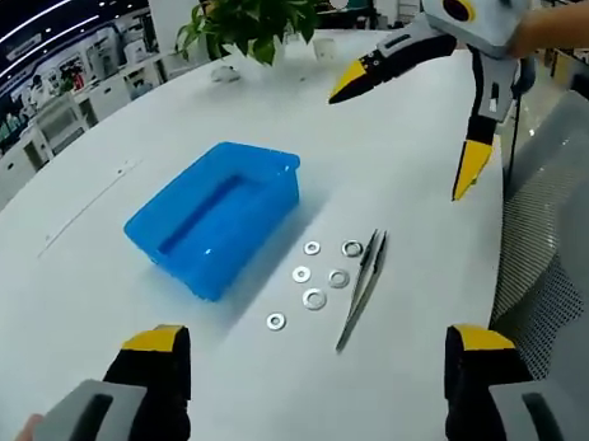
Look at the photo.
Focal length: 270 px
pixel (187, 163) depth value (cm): 40.7
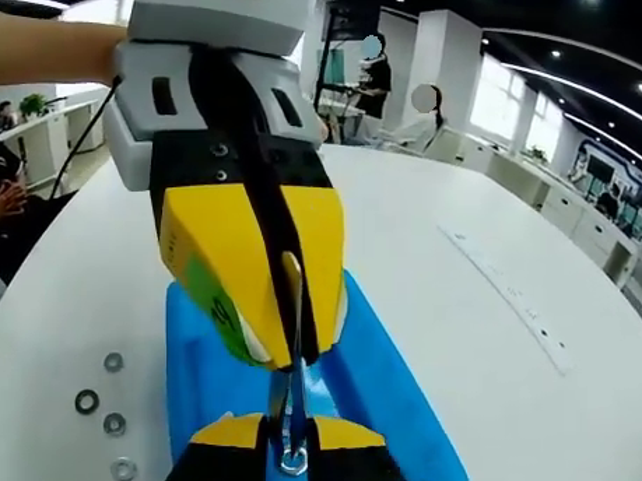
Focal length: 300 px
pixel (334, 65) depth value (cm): 165.6
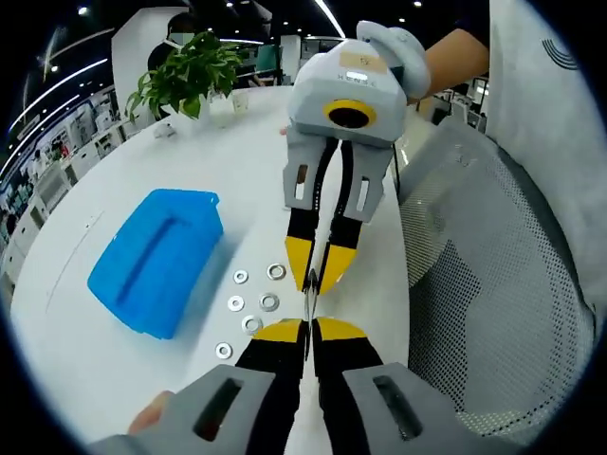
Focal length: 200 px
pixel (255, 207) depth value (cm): 27.3
